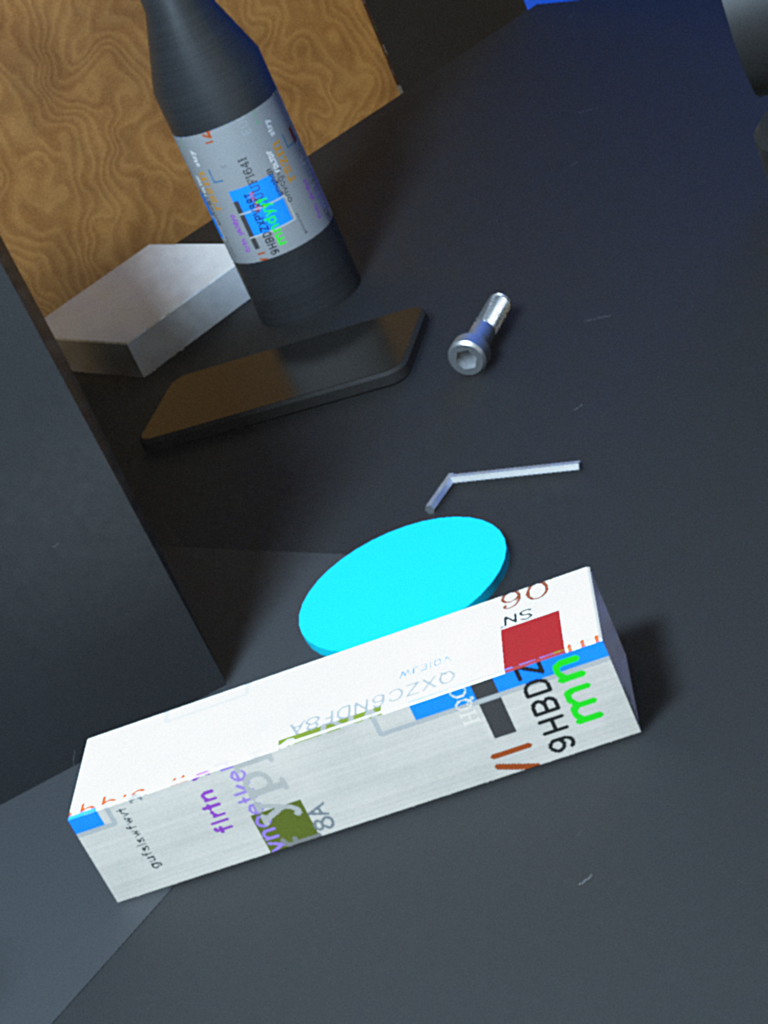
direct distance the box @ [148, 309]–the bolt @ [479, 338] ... 26.9 centimeters.
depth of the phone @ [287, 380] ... 94.1 centimeters.
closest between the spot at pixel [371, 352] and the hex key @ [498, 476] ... The hex key @ [498, 476].
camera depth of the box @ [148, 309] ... 107.2 centimeters.
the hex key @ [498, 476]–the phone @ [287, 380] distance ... 19.4 centimeters.
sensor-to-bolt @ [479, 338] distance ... 87.3 centimeters.
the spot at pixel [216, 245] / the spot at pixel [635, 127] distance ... 25.3 centimeters.
